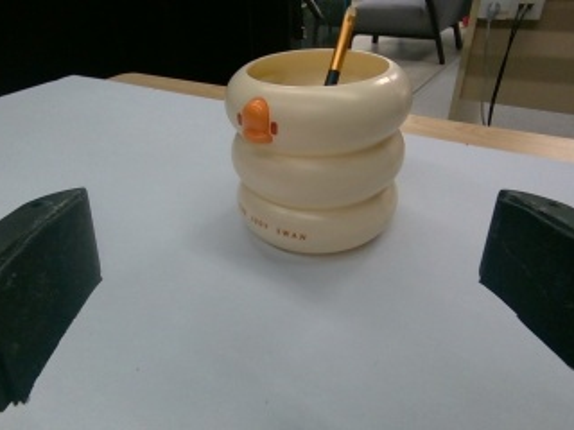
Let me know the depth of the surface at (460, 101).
1.442 metres
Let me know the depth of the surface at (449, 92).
2.477 metres
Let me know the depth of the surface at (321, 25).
1.762 metres
